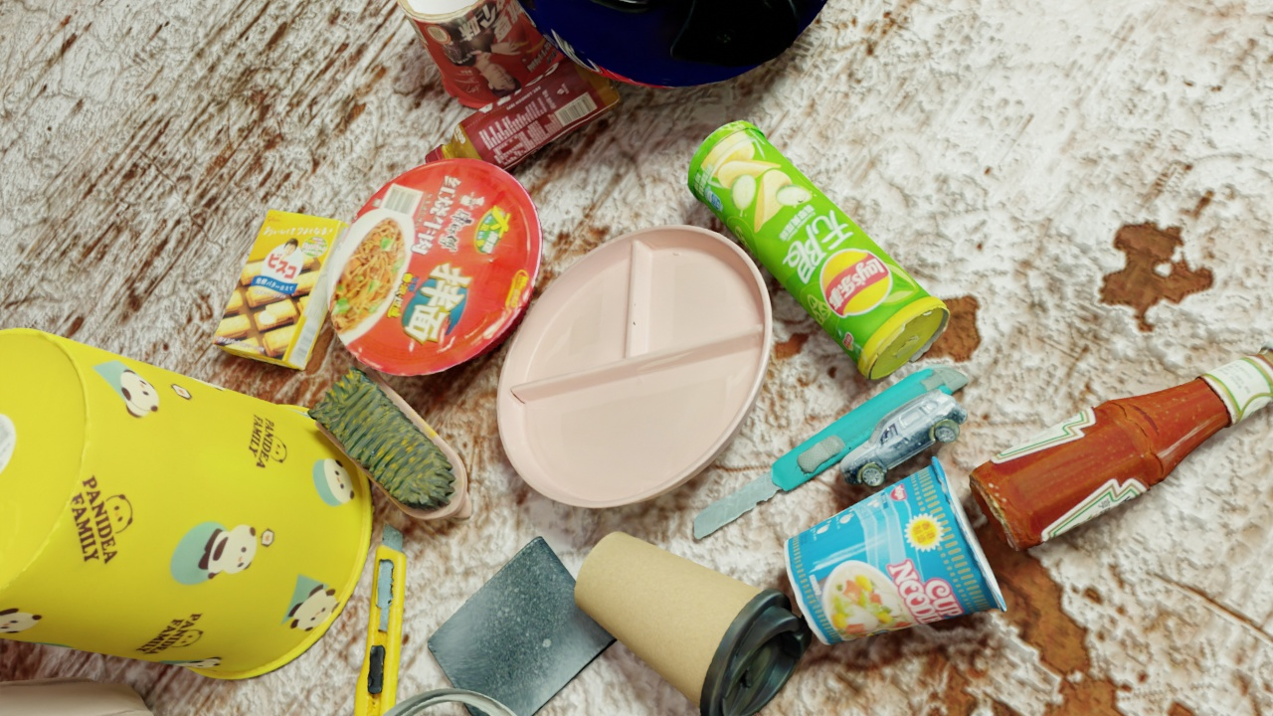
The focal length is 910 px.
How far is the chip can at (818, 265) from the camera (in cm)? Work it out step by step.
Edge pixels: (705, 138), (921, 355)
Physical span parallel to the image plane: about 22.2 cm
Apparent span = sqrt((921 - 705)^2 + (355 - 138)^2) = 306 px
Depth = focal length * physical span / apparent span = 910 * 22.2 / 306 = 66.0 cm
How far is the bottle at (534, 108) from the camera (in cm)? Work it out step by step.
Edge pixels: (425, 162), (585, 69)
Physical span parallel to the image plane: about 16.0 cm
Apparent span = sqrt((585 - 425)^2 + (162 - 69)^2) = 185 px
Depth = focal length * physical span / apparent span = 910 * 16.0 / 185 = 78.7 cm
